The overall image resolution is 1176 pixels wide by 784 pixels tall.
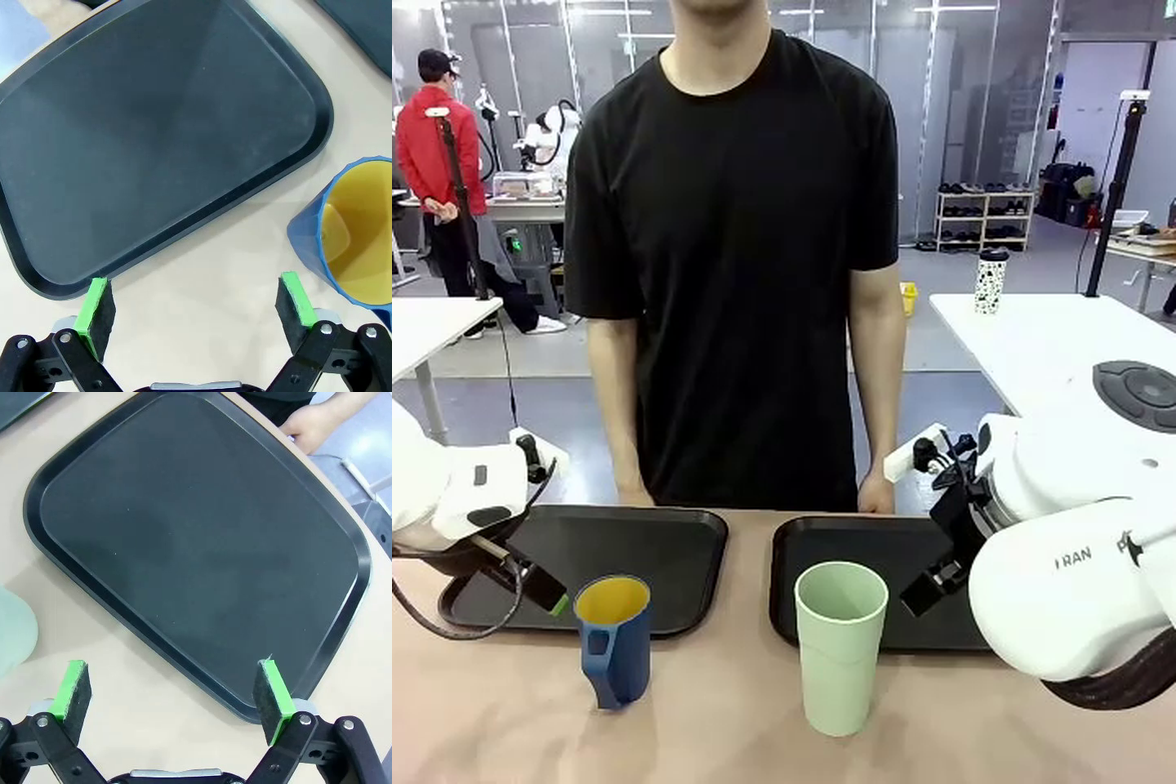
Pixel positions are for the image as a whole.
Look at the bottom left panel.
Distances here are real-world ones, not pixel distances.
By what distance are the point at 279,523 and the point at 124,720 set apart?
251mm

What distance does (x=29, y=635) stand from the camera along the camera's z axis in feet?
0.643

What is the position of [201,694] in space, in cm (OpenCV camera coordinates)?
(0.6, 9.9, 26.3)

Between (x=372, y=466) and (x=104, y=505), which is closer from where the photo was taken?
(x=104, y=505)

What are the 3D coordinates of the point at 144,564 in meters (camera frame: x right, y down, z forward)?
(-0.046, -0.021, 0.259)

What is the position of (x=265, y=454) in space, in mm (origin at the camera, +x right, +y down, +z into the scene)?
(81, -154, 312)

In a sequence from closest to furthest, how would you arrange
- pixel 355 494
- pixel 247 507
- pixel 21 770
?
pixel 21 770 → pixel 247 507 → pixel 355 494

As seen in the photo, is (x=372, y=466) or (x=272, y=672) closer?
(x=272, y=672)

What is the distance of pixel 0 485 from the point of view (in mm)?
232

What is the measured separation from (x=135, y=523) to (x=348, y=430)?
1.948m

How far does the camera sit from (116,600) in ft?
0.809

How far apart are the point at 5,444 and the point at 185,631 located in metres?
0.268

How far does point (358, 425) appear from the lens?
1617 millimetres

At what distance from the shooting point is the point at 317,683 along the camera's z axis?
280mm

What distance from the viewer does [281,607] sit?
0.293 metres

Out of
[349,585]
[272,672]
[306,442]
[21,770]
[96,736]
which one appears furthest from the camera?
[306,442]

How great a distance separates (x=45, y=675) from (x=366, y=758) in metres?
0.243

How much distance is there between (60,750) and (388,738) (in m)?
0.452

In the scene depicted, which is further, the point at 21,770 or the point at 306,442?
the point at 306,442

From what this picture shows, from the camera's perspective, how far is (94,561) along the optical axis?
24.7cm

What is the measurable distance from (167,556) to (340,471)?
1.631 m

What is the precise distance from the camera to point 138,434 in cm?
27.3

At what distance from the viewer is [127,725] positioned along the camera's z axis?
0.790 feet
